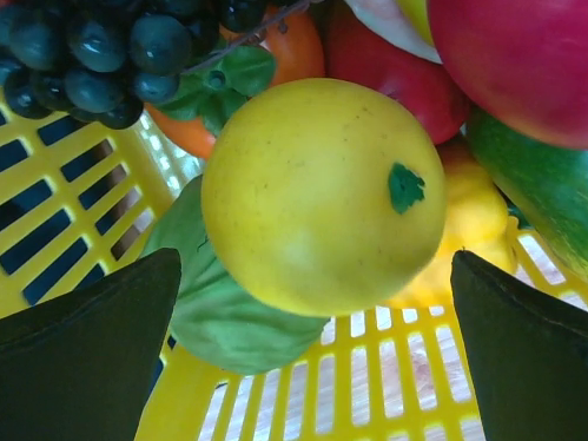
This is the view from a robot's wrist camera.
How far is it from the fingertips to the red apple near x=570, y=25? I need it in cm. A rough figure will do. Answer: 10 centimetres
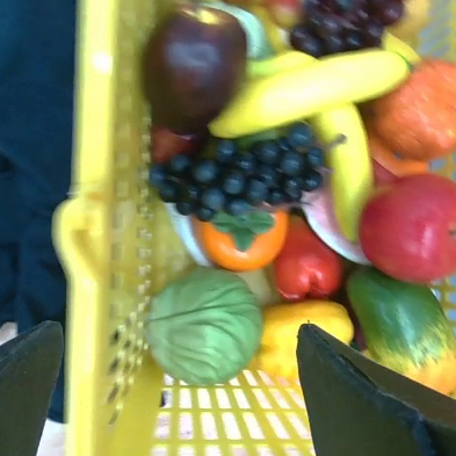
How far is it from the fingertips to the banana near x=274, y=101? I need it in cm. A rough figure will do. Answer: 24 centimetres
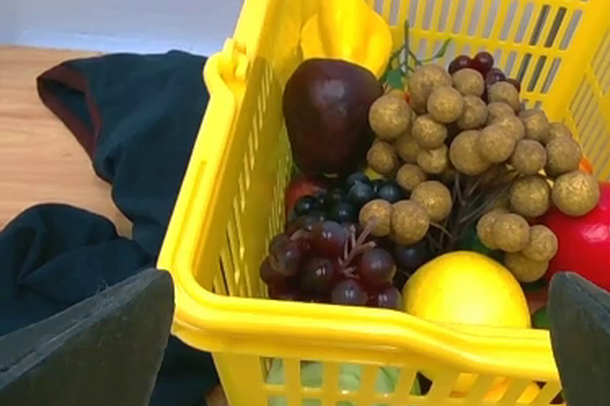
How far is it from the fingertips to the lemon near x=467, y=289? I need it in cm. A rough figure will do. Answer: 22 centimetres
